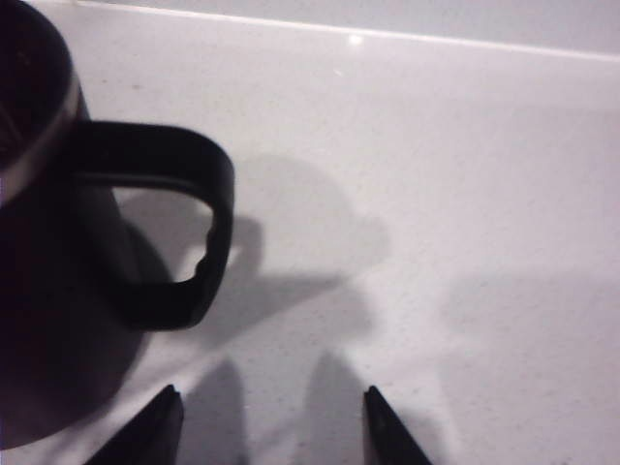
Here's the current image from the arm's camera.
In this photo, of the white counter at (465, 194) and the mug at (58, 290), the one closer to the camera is the mug.
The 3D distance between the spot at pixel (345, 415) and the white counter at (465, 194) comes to 13.8 cm.
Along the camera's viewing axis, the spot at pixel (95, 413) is 15.2 cm out.
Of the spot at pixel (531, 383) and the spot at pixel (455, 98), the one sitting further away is the spot at pixel (455, 98).
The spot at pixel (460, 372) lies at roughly 18.0 cm from the camera.
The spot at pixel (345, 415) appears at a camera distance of 16.4 cm.
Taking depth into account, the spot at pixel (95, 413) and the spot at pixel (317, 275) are 9.9 cm apart.
